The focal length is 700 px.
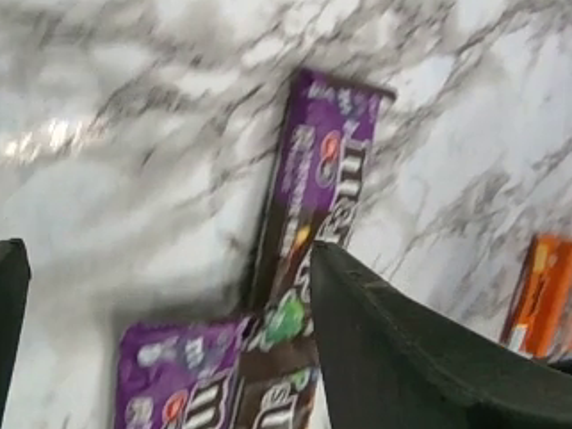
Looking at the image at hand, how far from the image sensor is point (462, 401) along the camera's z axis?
2.81 inches

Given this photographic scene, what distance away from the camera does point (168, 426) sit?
25.2cm

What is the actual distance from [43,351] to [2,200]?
5.5cm

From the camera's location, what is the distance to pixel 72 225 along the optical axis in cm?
20.9

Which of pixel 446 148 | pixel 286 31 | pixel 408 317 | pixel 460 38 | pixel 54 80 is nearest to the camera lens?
pixel 408 317

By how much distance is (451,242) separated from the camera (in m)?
0.450

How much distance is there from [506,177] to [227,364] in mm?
293

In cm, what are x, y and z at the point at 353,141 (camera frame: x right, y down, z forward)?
(2.7, -3.1, 29.4)

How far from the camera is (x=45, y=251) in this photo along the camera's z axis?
204 mm

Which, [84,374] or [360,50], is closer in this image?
[84,374]

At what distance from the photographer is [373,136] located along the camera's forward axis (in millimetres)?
308

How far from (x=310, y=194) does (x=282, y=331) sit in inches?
2.49

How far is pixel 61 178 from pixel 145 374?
0.255 ft

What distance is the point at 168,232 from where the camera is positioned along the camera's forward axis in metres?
0.245

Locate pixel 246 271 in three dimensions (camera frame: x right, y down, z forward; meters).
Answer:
(-0.017, 0.023, 0.288)

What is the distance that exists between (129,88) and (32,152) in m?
0.038

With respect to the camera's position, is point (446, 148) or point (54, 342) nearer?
point (54, 342)

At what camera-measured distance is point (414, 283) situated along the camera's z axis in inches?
16.71

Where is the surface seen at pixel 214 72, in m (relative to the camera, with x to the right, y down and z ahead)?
(-0.025, -0.049, 0.239)

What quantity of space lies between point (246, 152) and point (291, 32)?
0.160 ft

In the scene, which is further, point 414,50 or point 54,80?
point 414,50

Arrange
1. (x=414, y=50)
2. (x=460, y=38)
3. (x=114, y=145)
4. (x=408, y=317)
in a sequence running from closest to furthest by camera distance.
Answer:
(x=408, y=317) → (x=114, y=145) → (x=414, y=50) → (x=460, y=38)

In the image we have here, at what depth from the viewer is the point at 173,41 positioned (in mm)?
219
